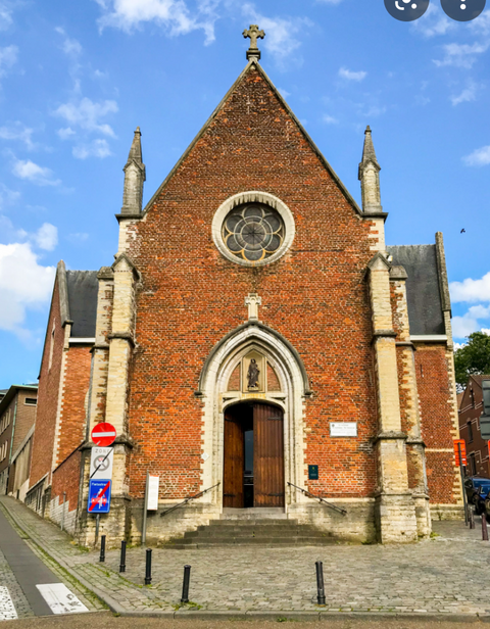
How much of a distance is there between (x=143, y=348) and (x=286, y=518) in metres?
5.71

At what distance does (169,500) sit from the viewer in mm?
15992

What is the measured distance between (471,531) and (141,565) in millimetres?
9742

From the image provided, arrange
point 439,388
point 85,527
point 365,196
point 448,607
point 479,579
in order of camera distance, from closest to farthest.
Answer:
point 448,607
point 479,579
point 85,527
point 365,196
point 439,388

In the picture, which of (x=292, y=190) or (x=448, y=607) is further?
(x=292, y=190)

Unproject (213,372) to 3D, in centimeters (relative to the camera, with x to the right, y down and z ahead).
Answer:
(-82, 152, 1700)

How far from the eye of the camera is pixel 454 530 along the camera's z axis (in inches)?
703

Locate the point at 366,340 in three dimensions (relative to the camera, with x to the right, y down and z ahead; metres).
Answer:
(3.22, 0.69, 17.06)

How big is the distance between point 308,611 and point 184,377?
9752 mm

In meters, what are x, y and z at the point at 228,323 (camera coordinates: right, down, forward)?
(-0.45, 0.23, 17.38)

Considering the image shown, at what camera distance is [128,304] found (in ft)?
55.6

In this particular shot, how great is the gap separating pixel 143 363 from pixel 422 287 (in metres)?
15.1

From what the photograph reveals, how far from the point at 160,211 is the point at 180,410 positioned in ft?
18.8

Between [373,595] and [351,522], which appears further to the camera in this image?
[351,522]

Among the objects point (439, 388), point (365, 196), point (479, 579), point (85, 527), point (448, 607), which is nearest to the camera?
point (448, 607)

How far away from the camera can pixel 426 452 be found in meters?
24.3

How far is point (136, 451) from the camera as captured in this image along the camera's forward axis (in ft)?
53.9

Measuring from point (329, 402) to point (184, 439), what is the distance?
383 cm

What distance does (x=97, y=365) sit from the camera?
16922 mm

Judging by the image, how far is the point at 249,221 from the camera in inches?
738

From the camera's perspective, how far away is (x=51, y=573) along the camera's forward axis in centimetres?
1134

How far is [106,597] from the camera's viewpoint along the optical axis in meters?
8.69
